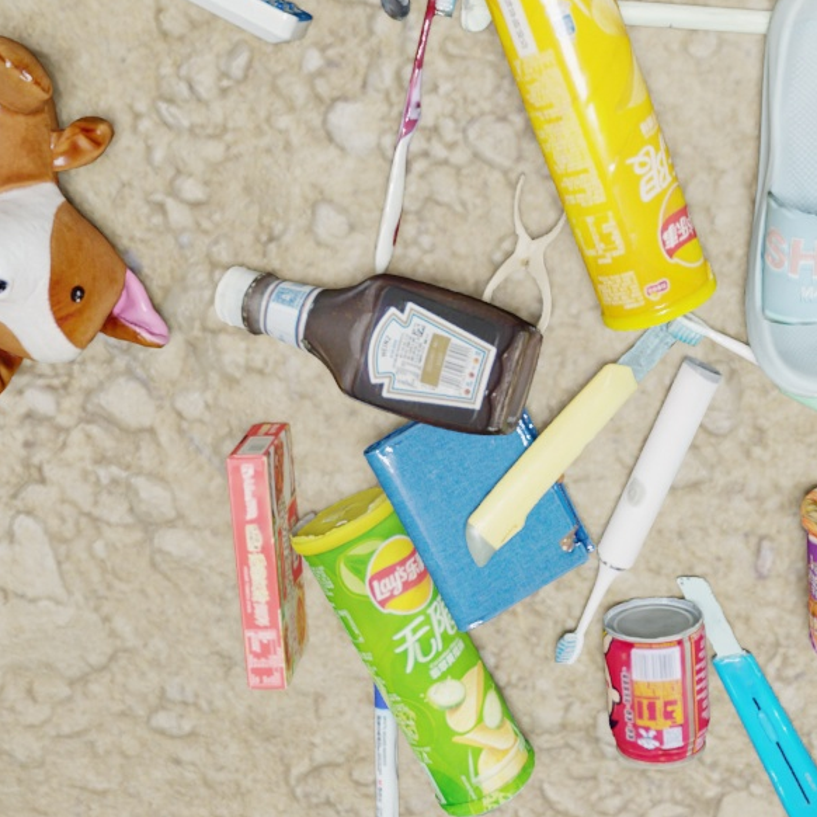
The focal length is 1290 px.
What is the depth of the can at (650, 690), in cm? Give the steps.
Edge pixels: (651, 597), (661, 764)
True span across the line of sight ≈ 10.8 cm
Span in the image = √((661 − 651)² + (764 − 597)²) = 167 px
Depth = focal length × true span / span in the image = 1290 × 10.8 / 167 = 83.4 cm
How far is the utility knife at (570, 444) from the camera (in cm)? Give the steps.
Edge pixels: (665, 324), (470, 554)
True span across the line of sight ≈ 18.4 cm
Span in the image = √((665 − 470)² + (554 − 324)²) = 302 px
Depth = focal length × true span / span in the image = 1290 × 18.4 / 302 = 78.6 cm
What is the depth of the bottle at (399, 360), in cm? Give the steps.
Edge pixels: (215, 292), (530, 387)
True span across the line of sight ≈ 19.5 cm
Span in the image = √((530 − 215)² + (387 − 292)²) = 329 px
Depth = focal length × true span / span in the image = 1290 × 19.5 / 329 = 76.5 cm
